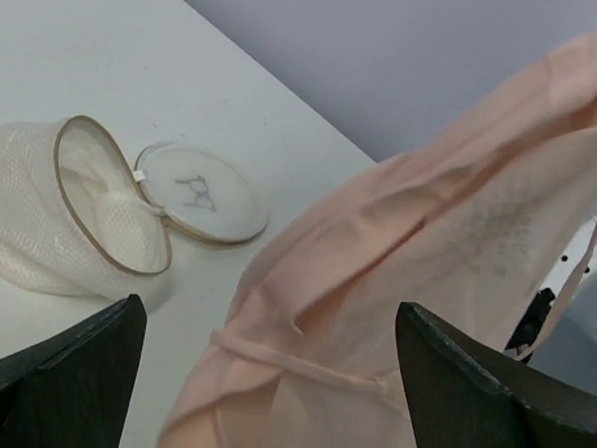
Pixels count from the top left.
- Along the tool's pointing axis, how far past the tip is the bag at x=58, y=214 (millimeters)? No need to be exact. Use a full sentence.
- The forward distance from the fingertips along the tool axis to the bag at x=58, y=214 is 175 millimeters.
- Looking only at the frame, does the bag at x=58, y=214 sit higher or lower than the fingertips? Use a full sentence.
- In the frame, the bag at x=58, y=214 appears higher than the fingertips.
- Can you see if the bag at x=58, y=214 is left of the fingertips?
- yes
